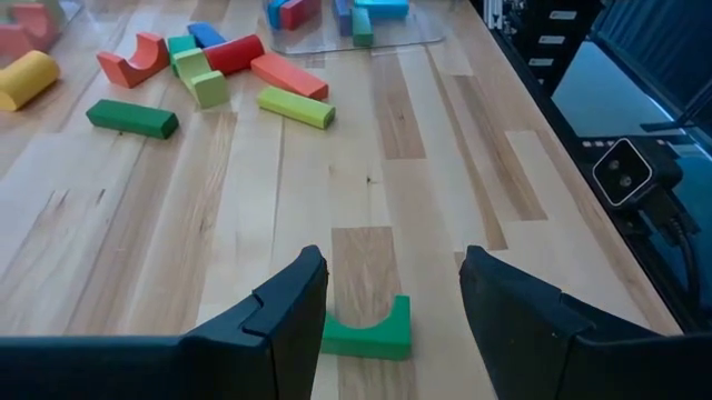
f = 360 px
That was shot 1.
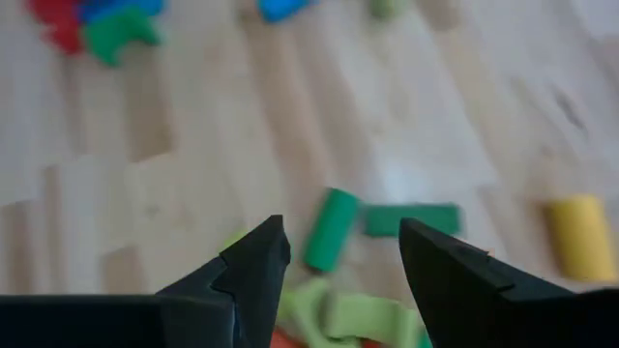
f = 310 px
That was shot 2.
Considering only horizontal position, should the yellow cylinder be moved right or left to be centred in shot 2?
left
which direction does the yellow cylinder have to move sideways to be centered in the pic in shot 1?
right
